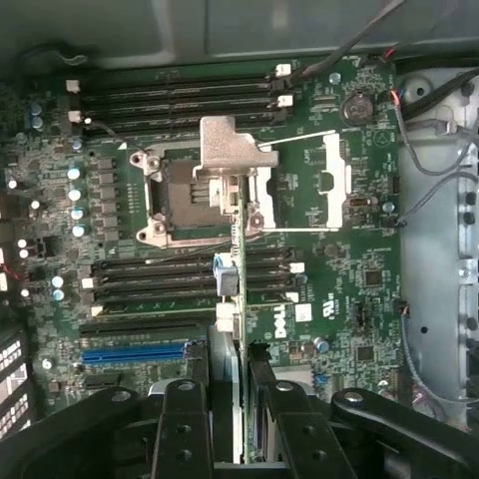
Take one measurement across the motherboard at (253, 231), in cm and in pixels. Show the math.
Actual size ≈ 27.2 cm
Endpoints: (14, 243), (394, 225)
Size in pixels = √((394 − 14)² + (243 − 225)²) = 380 px
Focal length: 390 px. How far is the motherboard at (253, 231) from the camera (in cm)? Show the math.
Depth = focal length × actual size / size in pixels = 390 × 27.2 / 380 = 27.9 cm
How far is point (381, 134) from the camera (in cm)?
28.3
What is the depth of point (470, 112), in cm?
29.6
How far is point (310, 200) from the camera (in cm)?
28.8
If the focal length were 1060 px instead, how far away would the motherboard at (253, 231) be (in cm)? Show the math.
Depth = focal length × actual size / size in pixels = 1060 × 27.2 / 380 = 75.9 cm
